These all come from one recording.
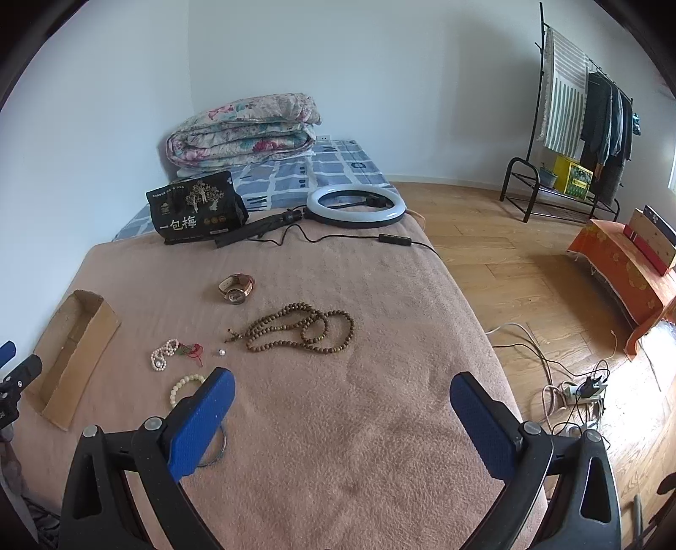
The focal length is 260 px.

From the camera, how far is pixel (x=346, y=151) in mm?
Roughly 1187 millimetres from the viewpoint.
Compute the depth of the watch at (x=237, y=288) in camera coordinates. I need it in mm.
I'd say 432 millimetres.
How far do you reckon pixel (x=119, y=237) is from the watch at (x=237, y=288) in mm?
About 630 millimetres, straight-line.
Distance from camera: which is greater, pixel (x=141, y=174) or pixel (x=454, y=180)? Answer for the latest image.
That's pixel (x=454, y=180).
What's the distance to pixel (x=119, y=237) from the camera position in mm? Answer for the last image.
About 631 millimetres.
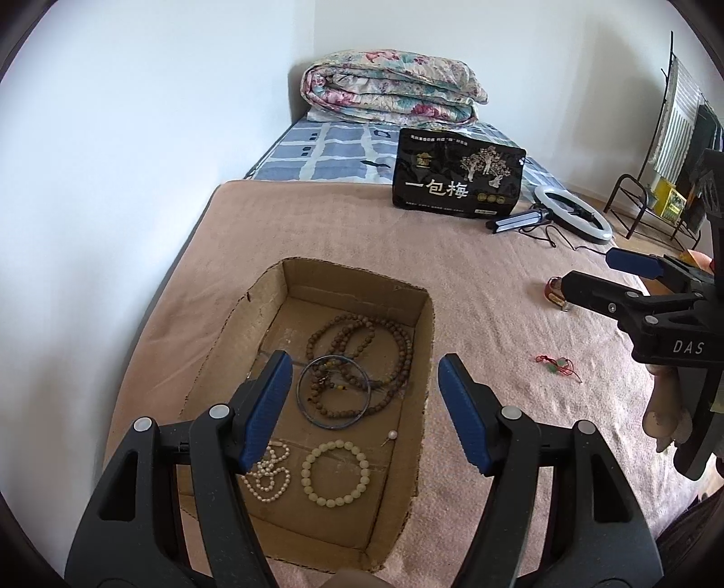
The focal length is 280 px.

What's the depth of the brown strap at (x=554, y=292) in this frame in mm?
Its depth is about 348 millimetres.
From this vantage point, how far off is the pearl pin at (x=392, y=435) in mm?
Maybe 223 millimetres.
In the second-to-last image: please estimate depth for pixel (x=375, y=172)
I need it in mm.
Roughly 928 millimetres.
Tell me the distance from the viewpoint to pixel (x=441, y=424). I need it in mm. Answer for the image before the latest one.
The depth is 259 millimetres.
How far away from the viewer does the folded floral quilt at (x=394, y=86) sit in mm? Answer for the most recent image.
That's 870 millimetres.
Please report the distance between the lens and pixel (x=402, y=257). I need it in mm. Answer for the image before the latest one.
The camera is 491 millimetres from pixel (x=402, y=257).
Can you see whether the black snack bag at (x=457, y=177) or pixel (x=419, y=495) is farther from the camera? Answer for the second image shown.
Farther: the black snack bag at (x=457, y=177)
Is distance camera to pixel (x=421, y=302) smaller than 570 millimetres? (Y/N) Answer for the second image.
Y
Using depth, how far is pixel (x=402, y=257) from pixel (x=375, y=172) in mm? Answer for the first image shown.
I'd say 593 millimetres.
